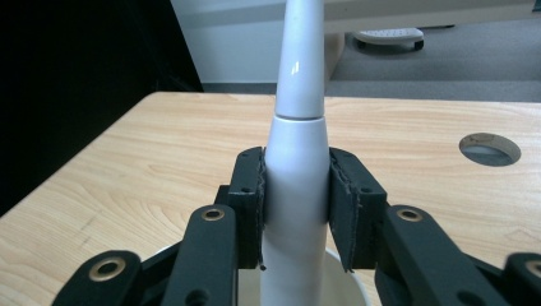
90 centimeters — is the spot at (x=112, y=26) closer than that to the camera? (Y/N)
N

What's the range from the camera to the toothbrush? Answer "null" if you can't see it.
Approximately 8.6 centimeters.

